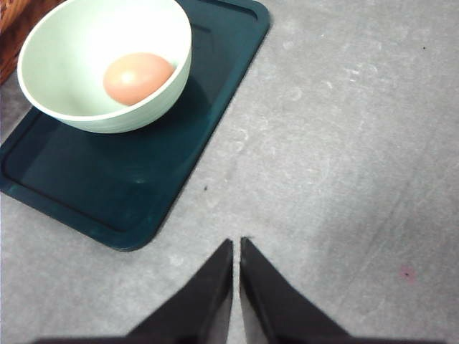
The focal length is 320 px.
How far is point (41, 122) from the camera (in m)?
0.29
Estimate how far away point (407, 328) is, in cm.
21.2
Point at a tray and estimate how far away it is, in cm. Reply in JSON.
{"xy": [112, 185], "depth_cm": 26.5}
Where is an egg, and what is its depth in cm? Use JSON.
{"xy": [136, 74], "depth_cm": 26.5}
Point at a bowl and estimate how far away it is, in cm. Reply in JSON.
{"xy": [69, 50], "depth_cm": 26.8}
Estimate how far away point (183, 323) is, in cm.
7.1
